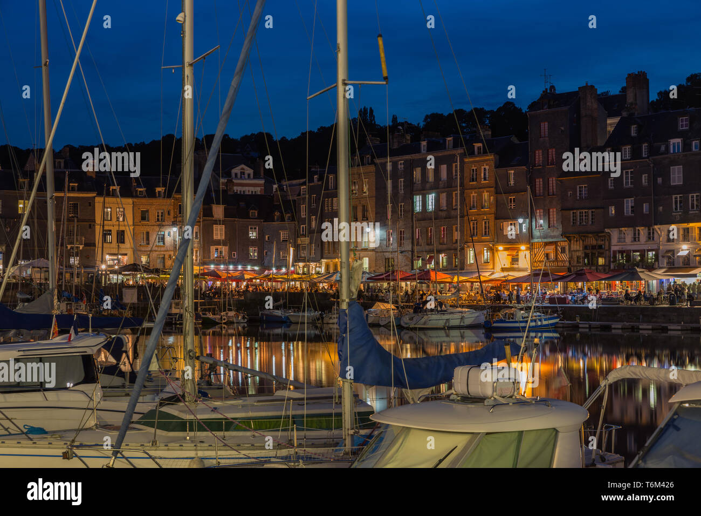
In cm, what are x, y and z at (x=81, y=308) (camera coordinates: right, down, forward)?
(-1721, 323, 4788)

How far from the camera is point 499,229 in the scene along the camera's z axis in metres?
74.4

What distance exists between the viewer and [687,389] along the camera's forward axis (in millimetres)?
9242

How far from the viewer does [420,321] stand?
5903 centimetres

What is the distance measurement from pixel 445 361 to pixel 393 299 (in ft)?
176

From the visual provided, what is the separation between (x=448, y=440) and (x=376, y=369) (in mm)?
4179

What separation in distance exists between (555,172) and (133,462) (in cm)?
6541

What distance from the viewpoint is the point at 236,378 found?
33.3 meters

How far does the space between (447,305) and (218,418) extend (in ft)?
174

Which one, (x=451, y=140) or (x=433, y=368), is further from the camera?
(x=451, y=140)

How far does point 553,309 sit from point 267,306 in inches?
1357

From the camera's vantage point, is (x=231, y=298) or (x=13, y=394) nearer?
(x=13, y=394)

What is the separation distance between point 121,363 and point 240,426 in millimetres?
7798

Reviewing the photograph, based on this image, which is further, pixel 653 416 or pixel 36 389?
pixel 653 416

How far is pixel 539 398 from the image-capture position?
9.61 metres

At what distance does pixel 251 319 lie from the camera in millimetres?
72688

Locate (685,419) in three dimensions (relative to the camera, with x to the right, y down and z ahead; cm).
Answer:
(402, 193, 898)

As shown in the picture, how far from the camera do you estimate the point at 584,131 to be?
7338cm

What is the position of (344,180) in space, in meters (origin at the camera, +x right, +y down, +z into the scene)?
(-0.11, -1.34, 12.95)

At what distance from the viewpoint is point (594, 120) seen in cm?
7369

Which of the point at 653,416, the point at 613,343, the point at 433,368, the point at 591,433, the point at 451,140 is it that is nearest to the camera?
the point at 433,368

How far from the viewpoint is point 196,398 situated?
14.6 m
